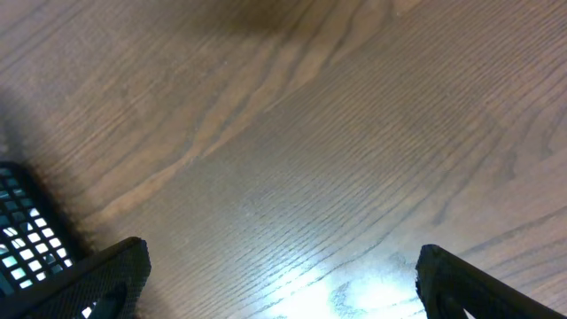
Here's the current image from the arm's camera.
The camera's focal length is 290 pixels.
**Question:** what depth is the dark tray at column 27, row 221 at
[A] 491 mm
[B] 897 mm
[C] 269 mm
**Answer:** [C]

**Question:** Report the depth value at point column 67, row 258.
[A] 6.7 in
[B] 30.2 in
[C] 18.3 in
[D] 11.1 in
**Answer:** [D]

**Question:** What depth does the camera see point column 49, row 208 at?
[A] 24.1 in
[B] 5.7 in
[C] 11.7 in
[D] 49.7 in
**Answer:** [C]

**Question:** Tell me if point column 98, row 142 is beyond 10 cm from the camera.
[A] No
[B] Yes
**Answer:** [B]

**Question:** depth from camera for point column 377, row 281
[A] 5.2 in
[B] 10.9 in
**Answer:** [B]

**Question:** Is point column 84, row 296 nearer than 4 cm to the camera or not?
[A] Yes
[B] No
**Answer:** [B]

